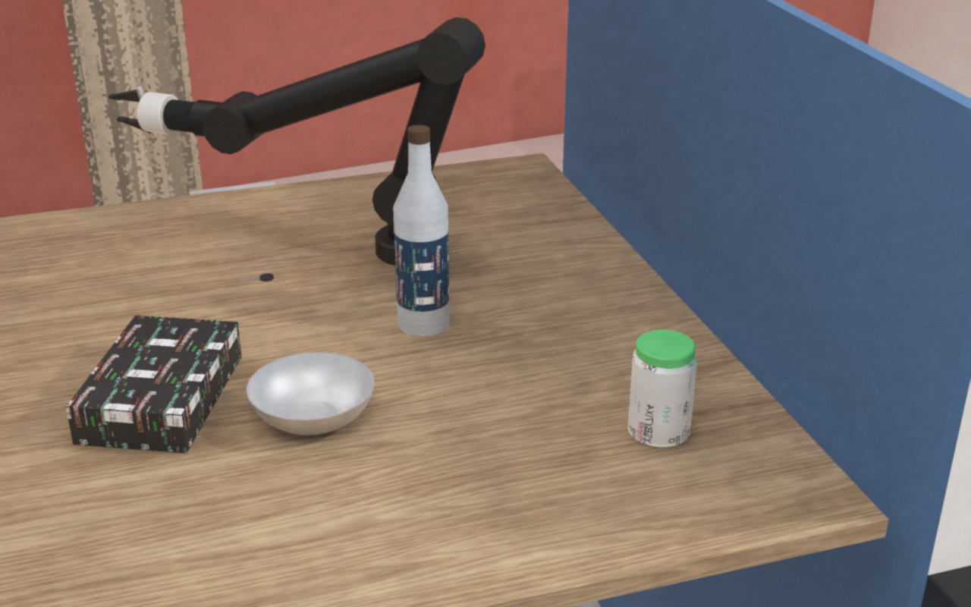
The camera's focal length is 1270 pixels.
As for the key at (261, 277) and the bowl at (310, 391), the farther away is the key.
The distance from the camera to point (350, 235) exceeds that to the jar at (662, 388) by 0.58 meters.
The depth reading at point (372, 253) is 2.06 meters.
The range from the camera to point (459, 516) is 1.46 meters.
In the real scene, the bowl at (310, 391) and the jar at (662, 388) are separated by 0.47 meters, point to point.
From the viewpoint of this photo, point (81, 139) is 4.26 meters away.
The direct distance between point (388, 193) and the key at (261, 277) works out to 0.24 meters.
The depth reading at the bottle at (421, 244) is 1.75 meters.
